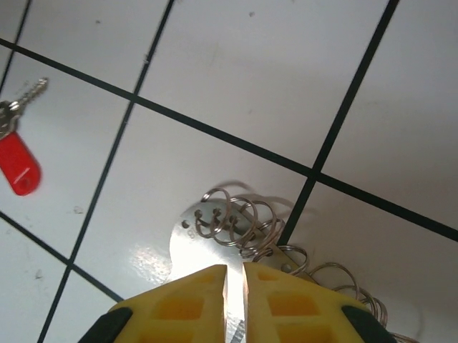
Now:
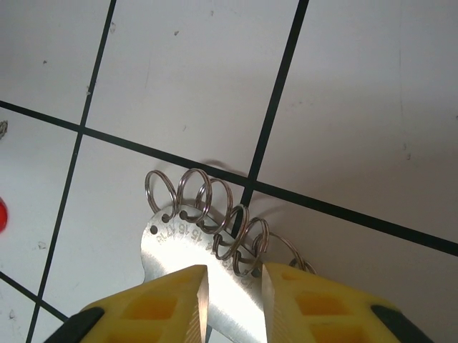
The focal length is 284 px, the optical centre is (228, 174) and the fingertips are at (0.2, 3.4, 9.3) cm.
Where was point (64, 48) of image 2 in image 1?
[121, 10]
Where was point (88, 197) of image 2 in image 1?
[134, 168]
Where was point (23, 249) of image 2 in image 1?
[56, 211]
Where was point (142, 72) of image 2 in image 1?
[208, 49]
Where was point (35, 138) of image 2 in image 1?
[79, 101]
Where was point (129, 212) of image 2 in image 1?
[178, 189]
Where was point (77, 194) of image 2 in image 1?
[122, 163]
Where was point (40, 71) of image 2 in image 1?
[92, 31]
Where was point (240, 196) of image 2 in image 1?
[301, 186]
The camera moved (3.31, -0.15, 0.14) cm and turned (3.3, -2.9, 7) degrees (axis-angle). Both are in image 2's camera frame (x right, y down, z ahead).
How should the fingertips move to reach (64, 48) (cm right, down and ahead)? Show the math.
Match in image 1: (121, 10)
Lens distortion: small
Corrected for the turn = (121, 10) rotated by (-3.3, 2.9, -7) degrees = (123, 46)
Parallax in x = 123 - 64 = 59 px
Pixels from centre = 123 - 228 = -105 px
Depth = (focal length · move right - pixels from centre · move ahead) / parallax = (284 · 3.31 - (-105) · 0.14) / 59 = (940.04 - (-14.7)) / 59 = 954.74 / 59 = 16.2 cm
Right of the camera ≈ -9.5 cm
Down from the camera ≈ -7.3 cm
Offset = (right, down, depth) - fingertips = (-9.5, -7.3, 16.2) - (0.2, 3.4, 9.3) = (-9.7, -10.7, 6.9) cm
Would the fingertips close on that exact spot? no
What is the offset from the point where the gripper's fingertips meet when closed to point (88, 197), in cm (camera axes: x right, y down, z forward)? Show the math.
Match in image 1: (134, 168)
Lens distortion: small
Corrected for the turn = (134, 168) rotated by (-3.3, 2.9, -7) degrees = (150, 195)
Parallax in x = 150 - 88 = 62 px
Pixels from centre = 150 - 228 = -78 px
Depth = (focal length · move right - pixels from centre · move ahead) / parallax = (284 · 3.31 - (-78) · 0.14) / 62 = (940.04 - (-10.92)) / 62 = 950.96 / 62 = 15.3 cm
Right of the camera = (x - centre x) · depth / focal length = (88 - 228) · 15.3 / 284 = -7.5 cm
Down from the camera = (y - centre y) · depth / focal length = (197 - 174) · 15.3 / 284 = 1.2 cm
Offset = (right, down, depth) - fingertips = (-7.5, 1.2, 15.3) - (0.2, 3.4, 9.3) = (-7.7, -2.2, 6.0) cm
Would the fingertips close on that exact spot? no
